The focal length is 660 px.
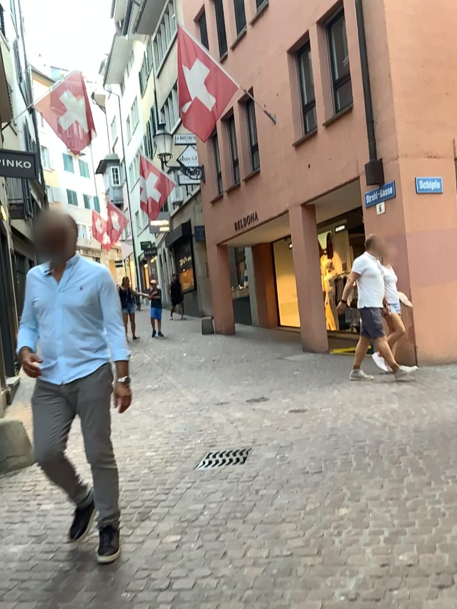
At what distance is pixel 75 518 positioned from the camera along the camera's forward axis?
364 cm

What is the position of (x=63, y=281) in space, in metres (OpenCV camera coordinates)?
(-0.87, -0.12, 3.49)

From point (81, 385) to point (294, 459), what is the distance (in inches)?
72.5

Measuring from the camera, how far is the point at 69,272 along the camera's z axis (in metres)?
3.51

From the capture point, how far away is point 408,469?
408 centimetres

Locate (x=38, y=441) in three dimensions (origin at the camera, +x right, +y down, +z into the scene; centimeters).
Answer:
(-101, 73, 351)

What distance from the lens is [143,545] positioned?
11.1 ft

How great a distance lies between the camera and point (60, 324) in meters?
3.44

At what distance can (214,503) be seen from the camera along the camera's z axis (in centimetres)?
391

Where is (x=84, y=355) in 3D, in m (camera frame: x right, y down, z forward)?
(-0.75, 0.27, 3.43)

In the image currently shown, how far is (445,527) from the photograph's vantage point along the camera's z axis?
3.09 metres

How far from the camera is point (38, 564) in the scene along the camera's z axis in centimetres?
330

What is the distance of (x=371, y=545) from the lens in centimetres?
301
